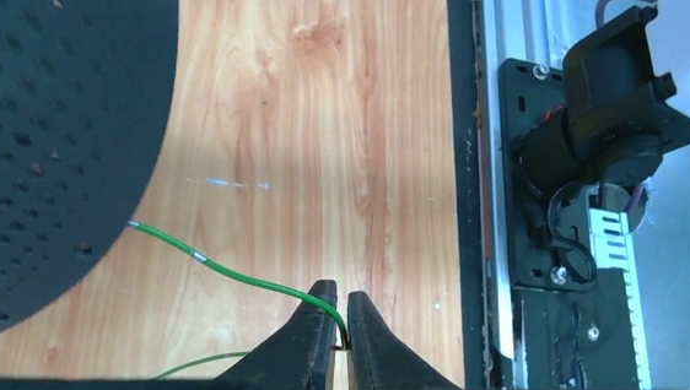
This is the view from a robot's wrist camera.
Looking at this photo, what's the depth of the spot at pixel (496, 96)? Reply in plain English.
Depth: 45.4 cm.
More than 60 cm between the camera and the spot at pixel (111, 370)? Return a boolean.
False
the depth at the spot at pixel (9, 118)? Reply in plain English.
That's 6.9 cm.
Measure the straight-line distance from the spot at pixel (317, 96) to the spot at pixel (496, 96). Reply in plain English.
They're about 15.6 cm apart.
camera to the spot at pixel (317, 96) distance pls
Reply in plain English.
Roughly 40.7 cm.
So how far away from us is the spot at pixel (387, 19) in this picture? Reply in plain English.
About 45.4 cm.
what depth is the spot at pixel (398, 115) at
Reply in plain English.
Approximately 42.2 cm.
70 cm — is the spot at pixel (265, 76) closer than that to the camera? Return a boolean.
True
